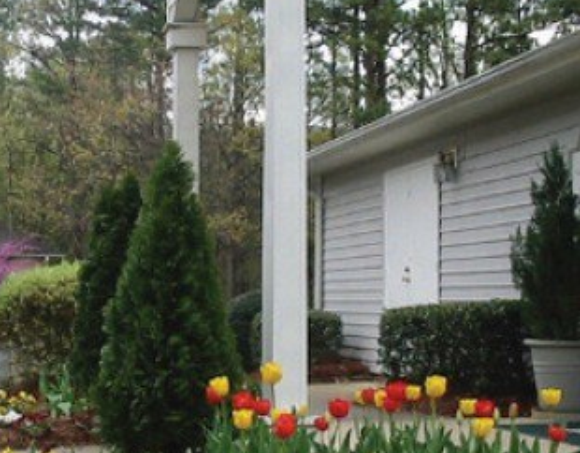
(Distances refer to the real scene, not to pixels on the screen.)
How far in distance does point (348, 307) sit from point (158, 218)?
11563mm

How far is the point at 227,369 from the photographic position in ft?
20.1

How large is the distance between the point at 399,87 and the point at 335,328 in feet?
43.2

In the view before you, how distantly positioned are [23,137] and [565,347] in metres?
27.4

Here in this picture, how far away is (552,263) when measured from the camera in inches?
387

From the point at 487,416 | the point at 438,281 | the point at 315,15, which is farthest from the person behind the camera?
the point at 315,15

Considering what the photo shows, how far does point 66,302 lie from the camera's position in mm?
15060

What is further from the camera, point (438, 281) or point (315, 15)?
point (315, 15)

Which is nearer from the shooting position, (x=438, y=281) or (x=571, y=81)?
(x=571, y=81)

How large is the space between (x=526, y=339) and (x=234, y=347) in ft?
15.1

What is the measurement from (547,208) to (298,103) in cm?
365

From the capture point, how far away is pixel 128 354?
613 cm

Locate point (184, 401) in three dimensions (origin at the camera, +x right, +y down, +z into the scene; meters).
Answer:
(-0.48, 0.80, 6.04)

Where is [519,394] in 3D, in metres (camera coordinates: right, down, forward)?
(1.87, 1.36, 10.94)

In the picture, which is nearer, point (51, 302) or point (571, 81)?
point (571, 81)

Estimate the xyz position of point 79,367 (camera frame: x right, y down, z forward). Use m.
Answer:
(-1.36, 0.91, 8.50)

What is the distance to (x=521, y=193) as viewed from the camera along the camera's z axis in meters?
12.4

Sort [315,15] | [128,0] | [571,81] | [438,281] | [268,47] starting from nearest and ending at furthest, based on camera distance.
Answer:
[268,47] < [571,81] < [438,281] < [315,15] < [128,0]

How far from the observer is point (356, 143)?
51.4 feet

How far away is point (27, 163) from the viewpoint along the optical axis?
35850 millimetres

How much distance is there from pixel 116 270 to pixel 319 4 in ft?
70.3

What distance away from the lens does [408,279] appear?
15273 mm

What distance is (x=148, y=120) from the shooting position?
1159 inches
